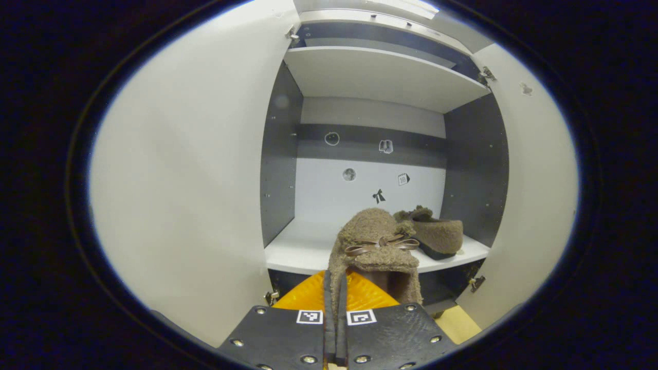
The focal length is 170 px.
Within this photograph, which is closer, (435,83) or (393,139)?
(435,83)

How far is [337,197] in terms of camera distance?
0.503 m

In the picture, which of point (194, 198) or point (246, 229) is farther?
point (246, 229)

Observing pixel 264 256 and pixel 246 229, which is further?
pixel 264 256

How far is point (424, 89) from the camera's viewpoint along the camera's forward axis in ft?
1.052

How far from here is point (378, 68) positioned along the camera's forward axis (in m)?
0.271

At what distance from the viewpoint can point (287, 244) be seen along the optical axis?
30.8 cm

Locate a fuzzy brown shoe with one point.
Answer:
(378, 241)

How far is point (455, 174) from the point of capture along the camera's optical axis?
16.23 inches

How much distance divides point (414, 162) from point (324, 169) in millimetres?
293

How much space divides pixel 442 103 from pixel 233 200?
23.88 inches

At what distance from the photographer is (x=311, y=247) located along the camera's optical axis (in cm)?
31.0

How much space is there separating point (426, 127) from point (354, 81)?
0.296m

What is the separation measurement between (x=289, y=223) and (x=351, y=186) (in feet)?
0.737

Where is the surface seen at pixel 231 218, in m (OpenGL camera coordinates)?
(-0.105, -0.038, -0.151)

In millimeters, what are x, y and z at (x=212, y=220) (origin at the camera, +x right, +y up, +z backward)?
(-107, -35, -119)

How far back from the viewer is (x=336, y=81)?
0.359 metres

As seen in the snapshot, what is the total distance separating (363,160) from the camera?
0.485 metres
